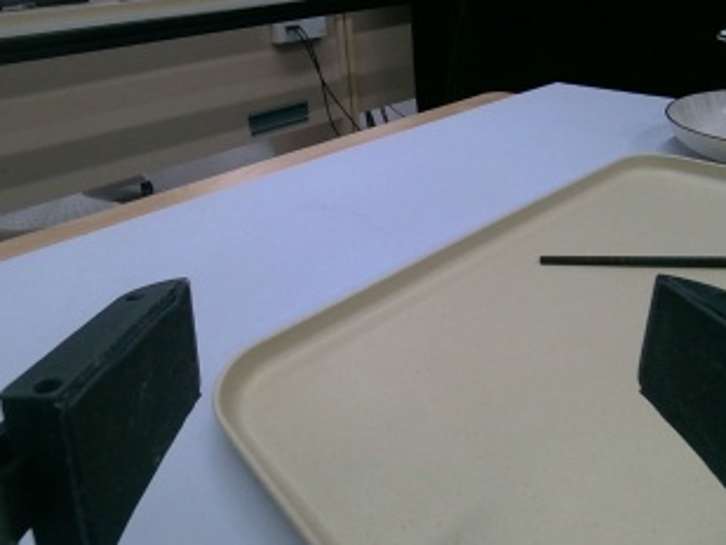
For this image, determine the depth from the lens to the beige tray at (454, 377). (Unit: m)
Estimated at 0.219 m.
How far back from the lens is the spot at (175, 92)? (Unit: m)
1.337 m or so.
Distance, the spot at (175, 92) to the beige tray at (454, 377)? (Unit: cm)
Just about 134.3 cm.
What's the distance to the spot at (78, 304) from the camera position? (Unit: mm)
It's roughly 299 mm from the lens.
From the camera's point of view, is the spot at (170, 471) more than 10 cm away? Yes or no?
Yes.
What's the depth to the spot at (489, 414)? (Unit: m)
0.200 m from the camera.
